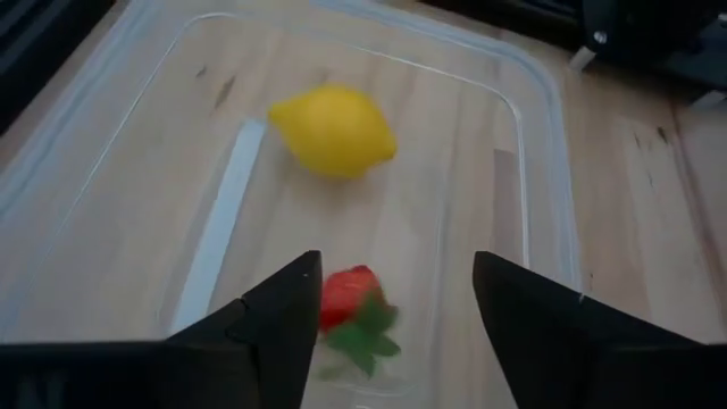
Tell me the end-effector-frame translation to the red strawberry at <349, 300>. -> It's 17 mm to the left, 36 mm down and 39 mm forward.
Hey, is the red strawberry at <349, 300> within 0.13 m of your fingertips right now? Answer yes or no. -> Yes
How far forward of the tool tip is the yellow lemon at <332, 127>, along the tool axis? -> 74 mm.
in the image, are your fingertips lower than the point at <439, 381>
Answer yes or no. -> No.
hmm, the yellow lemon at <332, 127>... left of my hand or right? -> Left, no doubt.
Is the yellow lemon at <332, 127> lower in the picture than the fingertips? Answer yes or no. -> No.
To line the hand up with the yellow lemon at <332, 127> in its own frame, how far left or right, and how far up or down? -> The in-plane displacement from the gripper axis to the yellow lemon at <332, 127> amounts to 26 mm to the left and 32 mm up.
